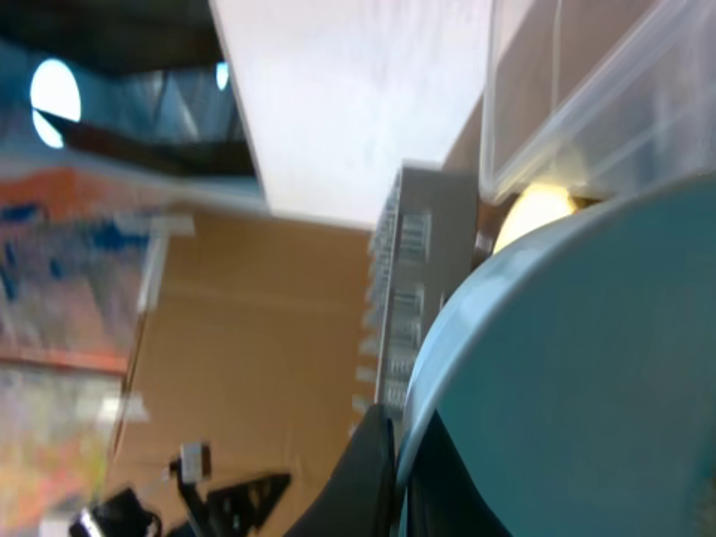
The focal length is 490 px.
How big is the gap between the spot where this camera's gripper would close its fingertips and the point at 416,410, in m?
0.017

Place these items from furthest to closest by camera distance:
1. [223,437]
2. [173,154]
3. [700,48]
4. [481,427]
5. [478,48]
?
[173,154], [223,437], [478,48], [700,48], [481,427]

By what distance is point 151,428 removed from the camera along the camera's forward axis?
1145 mm

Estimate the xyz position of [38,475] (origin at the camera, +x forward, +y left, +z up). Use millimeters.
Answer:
(1122, 705, -458)

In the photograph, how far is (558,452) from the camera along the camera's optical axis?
0.400 feet

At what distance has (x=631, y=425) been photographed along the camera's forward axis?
122 millimetres

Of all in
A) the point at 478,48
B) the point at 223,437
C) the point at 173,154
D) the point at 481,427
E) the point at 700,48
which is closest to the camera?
the point at 481,427

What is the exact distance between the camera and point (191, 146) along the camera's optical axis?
1.208 metres

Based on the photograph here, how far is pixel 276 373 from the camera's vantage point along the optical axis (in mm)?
1168

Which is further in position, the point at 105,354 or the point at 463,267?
the point at 105,354

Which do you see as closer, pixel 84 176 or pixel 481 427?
pixel 481 427

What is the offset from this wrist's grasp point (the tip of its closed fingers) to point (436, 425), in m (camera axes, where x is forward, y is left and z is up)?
(-0.014, -0.006, 0.008)

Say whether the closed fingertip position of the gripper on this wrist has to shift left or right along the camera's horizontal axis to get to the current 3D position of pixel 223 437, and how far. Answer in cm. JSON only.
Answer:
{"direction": "left", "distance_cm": 31.4}

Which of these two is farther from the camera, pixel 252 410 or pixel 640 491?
pixel 252 410

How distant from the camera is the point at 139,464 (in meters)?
1.129

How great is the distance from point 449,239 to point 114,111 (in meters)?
1.030

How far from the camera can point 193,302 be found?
1.210m

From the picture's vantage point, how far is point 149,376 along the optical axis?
1.170 metres

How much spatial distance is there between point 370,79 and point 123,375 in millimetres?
910

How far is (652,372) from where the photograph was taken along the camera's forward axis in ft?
0.388

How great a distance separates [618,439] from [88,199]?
135.9 cm

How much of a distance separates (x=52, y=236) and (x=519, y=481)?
135.9 centimetres

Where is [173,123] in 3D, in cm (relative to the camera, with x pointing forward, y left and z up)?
(122.9, 45.3, 36.0)

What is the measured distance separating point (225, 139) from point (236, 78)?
500 millimetres

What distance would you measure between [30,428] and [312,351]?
64.8 centimetres

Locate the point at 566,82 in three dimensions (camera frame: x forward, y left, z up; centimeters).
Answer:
(38.4, -17.1, 15.3)

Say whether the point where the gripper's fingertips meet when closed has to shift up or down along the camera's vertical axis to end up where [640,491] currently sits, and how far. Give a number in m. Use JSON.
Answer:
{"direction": "down", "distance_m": 0.027}
